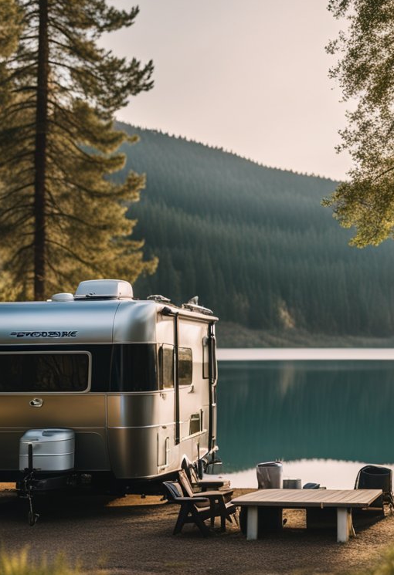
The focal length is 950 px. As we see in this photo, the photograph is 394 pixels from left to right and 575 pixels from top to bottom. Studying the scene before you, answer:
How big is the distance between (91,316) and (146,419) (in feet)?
5.05

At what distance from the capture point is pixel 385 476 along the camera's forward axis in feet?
46.3

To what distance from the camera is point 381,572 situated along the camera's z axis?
613cm

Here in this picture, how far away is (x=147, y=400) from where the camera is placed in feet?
40.3

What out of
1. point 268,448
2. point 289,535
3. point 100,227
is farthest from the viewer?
point 268,448

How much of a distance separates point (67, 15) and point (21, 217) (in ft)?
16.5

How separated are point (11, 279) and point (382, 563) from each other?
1711 centimetres

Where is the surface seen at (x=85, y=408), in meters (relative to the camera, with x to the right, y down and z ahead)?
(-1.44, 1.56, 12.26)

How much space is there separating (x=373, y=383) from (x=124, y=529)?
56008mm

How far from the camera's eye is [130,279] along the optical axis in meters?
23.8

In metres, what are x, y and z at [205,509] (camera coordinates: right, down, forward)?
(0.10, 2.67, 11.47)

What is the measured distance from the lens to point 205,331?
1602 cm

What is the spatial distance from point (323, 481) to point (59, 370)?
14.6 metres

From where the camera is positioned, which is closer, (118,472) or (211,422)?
(118,472)

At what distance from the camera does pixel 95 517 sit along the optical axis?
13017mm

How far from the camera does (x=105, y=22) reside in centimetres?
2300

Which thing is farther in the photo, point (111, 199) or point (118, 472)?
point (111, 199)

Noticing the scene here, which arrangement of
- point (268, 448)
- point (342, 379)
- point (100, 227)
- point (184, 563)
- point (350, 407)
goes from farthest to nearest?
point (342, 379) > point (350, 407) > point (268, 448) > point (100, 227) > point (184, 563)

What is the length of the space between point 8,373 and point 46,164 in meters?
11.1

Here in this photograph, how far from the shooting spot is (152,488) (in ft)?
41.7

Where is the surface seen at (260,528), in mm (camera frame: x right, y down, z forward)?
(782, 2953, 11687)

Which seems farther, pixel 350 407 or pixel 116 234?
pixel 350 407

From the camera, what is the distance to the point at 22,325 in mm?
12591
